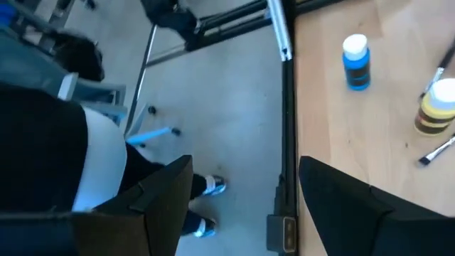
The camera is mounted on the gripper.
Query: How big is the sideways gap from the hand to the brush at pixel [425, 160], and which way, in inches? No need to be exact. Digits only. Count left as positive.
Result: -10
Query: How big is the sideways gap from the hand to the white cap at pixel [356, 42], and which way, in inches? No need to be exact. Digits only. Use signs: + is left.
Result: -6
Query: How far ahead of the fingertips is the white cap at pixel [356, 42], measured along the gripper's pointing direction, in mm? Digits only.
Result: 218
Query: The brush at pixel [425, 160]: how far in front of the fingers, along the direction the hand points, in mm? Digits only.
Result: 163
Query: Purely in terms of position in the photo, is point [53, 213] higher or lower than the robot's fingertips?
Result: lower
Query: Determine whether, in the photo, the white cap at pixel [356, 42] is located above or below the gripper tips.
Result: above
